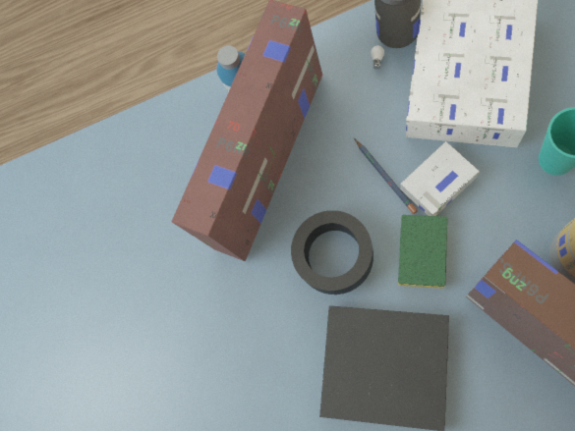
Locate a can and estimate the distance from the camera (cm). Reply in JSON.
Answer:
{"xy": [397, 14], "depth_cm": 83.4}

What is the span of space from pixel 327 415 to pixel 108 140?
553mm

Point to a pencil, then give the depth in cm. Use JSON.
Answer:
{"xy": [386, 178], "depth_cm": 86.9}

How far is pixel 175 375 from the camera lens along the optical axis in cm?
86.1

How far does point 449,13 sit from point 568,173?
0.284 metres

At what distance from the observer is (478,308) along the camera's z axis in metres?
0.809

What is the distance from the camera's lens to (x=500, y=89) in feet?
2.665

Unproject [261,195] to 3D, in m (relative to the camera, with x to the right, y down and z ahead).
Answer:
(-0.036, -0.028, 0.853)

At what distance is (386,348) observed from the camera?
0.790 m

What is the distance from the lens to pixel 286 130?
2.815ft

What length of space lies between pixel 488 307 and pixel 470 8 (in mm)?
425

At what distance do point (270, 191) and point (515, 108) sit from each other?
0.361 m

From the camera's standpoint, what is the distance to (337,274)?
856 millimetres

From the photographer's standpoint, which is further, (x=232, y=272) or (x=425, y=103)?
(x=232, y=272)

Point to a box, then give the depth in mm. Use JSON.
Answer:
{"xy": [385, 367], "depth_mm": 784}

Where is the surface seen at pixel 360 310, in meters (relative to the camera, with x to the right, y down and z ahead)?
(0.099, 0.130, 0.808)

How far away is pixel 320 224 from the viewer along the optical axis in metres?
0.829

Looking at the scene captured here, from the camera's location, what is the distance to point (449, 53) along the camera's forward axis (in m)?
0.839
